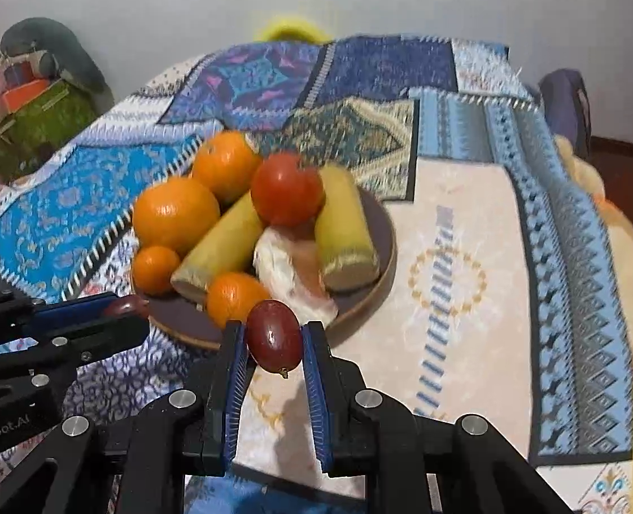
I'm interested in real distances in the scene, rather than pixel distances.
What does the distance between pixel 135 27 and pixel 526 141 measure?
4.820ft

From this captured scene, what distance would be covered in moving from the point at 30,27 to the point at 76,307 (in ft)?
5.479

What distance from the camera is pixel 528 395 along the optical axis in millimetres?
163

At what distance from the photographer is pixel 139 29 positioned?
3.548ft

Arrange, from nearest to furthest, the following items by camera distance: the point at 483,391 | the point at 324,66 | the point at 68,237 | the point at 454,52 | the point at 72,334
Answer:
the point at 72,334
the point at 483,391
the point at 68,237
the point at 454,52
the point at 324,66

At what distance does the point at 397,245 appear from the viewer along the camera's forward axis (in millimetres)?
248

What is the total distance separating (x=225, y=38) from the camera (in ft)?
3.708

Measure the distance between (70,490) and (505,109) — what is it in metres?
0.477

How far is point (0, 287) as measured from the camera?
269mm

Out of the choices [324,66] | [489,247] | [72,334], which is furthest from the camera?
[324,66]

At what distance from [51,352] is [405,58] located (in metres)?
0.522

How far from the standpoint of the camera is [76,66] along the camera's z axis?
1.087m

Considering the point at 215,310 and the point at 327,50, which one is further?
the point at 327,50

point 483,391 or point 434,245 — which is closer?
point 483,391

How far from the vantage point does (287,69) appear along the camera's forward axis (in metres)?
0.495

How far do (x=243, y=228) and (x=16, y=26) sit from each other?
1.767 m

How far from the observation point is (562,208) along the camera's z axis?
0.788ft

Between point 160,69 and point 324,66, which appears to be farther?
point 160,69

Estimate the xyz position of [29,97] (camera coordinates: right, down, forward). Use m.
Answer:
(-1.163, -0.671, 0.966)

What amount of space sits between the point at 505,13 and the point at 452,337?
133.3cm

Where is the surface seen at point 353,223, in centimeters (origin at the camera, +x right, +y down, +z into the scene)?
(2.3, -2.1, 21.6)

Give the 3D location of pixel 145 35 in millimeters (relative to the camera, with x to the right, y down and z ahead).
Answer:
(-678, -925, 1106)

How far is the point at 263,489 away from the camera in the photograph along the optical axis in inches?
5.83
